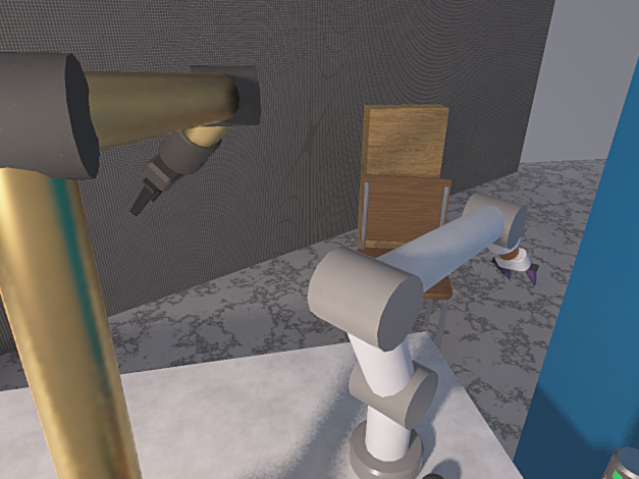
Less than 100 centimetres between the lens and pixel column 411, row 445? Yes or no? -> Yes
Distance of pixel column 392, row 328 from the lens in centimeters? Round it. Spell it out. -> Forty-eight centimetres
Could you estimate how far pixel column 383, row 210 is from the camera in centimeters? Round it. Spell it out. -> Two hundred thirty-one centimetres
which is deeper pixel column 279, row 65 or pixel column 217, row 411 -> Pixel column 279, row 65
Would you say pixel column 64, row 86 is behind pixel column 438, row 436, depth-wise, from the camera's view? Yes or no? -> No
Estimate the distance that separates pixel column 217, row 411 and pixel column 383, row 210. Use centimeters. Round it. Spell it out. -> One hundred sixty-three centimetres
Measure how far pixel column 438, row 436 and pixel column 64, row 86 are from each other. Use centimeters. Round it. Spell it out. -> Seventy-three centimetres
